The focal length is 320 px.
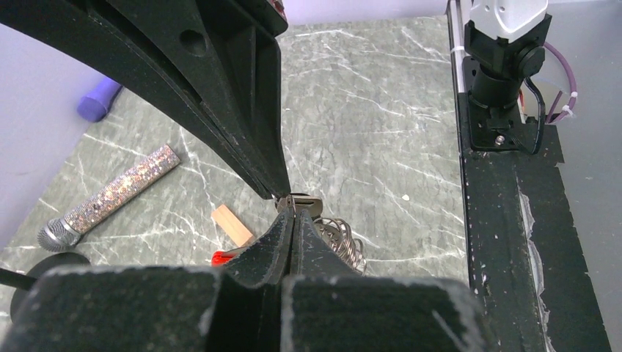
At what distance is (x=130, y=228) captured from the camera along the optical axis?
492mm

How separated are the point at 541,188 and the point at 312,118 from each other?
345 mm

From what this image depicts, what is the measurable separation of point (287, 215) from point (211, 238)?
357mm

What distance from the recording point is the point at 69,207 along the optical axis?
539mm

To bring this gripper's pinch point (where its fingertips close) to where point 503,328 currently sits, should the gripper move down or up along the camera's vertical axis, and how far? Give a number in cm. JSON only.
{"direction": "down", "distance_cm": 14.1}

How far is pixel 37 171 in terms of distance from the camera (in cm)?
56.7

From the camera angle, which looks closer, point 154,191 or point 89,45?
point 89,45

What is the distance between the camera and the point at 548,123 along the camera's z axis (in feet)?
1.479

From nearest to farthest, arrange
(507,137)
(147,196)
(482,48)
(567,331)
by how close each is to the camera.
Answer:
(567,331) → (482,48) → (507,137) → (147,196)

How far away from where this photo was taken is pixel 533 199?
0.394 metres

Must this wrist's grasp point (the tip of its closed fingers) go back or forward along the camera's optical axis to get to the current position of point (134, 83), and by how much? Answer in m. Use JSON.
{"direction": "back", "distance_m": 0.032}

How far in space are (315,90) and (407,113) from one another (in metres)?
0.173

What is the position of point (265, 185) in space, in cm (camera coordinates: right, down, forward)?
(-2.1, 0.3, 15.2)

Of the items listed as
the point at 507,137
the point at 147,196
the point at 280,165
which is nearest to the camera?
the point at 280,165

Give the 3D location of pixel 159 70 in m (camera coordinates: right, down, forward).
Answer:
(-0.055, -0.039, 0.114)

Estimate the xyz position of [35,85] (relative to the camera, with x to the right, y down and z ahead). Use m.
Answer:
(-0.493, -0.166, 0.562)

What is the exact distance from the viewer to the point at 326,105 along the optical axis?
1.826ft

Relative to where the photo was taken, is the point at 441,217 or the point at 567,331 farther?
the point at 441,217

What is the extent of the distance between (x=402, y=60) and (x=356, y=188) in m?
0.284

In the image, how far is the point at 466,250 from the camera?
0.386 m

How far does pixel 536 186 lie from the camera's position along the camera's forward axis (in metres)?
0.402

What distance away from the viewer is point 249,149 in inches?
5.41

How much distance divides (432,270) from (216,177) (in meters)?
0.348

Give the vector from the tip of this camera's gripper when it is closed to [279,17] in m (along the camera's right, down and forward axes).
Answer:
(-0.009, -0.096, 0.005)

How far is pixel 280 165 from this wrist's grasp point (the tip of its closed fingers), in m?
0.026

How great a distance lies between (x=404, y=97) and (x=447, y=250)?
268 millimetres

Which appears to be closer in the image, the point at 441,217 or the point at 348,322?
the point at 348,322
